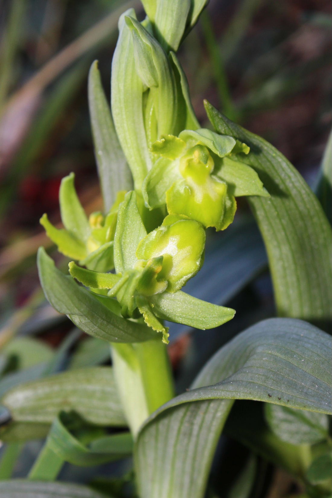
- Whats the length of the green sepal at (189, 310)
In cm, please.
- 1.1 cm
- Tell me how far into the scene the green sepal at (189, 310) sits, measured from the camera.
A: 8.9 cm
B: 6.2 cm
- A
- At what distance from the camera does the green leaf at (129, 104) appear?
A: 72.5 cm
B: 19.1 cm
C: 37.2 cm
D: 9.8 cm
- D
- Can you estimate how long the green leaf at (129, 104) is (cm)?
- 2.4 cm
